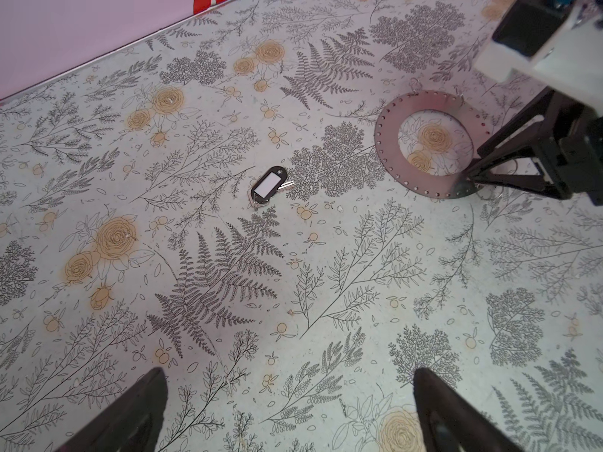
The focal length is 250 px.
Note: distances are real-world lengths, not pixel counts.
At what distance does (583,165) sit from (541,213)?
10.5 cm

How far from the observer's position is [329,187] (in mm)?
280

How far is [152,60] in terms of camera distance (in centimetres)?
33.9

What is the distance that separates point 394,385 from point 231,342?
14.6 centimetres

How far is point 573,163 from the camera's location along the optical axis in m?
0.19

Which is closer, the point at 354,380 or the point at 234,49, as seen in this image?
the point at 354,380

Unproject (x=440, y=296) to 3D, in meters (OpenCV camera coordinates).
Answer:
(0.132, 0.063, 0.243)

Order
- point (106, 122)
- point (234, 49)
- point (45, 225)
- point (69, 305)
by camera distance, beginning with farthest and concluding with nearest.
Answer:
point (234, 49) > point (106, 122) > point (45, 225) > point (69, 305)

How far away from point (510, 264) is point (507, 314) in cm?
4.8

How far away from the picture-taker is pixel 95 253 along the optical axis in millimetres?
245

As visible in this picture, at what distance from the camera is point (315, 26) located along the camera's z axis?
370mm

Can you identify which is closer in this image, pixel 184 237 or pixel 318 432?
pixel 318 432

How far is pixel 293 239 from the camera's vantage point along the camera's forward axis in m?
0.26

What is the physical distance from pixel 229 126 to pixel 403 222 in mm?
224

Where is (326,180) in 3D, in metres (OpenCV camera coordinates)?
(0.026, -0.046, 0.283)

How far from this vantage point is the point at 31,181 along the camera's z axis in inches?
10.66

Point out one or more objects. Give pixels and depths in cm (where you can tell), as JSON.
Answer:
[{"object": "black-rimmed white oval tag", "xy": [269, 185], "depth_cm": 27.4}, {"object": "keyring", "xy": [385, 144]}]

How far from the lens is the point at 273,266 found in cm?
24.7
